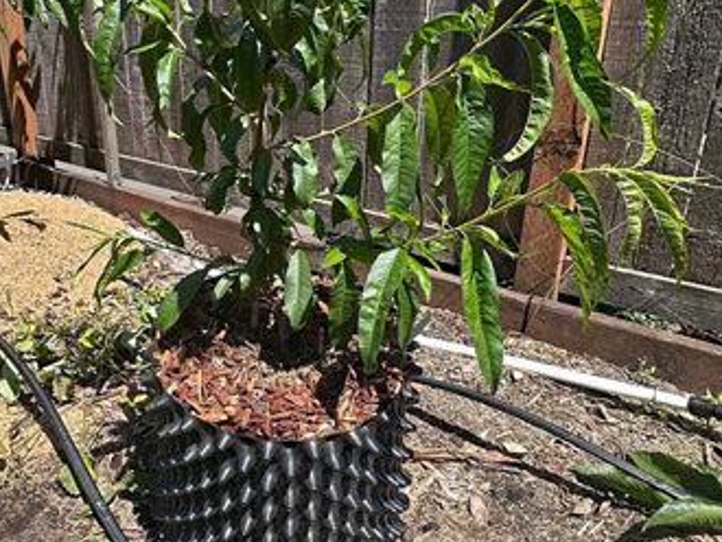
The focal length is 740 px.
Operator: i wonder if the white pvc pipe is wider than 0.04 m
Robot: No.
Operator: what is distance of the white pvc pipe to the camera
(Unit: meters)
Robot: 1.2 m.
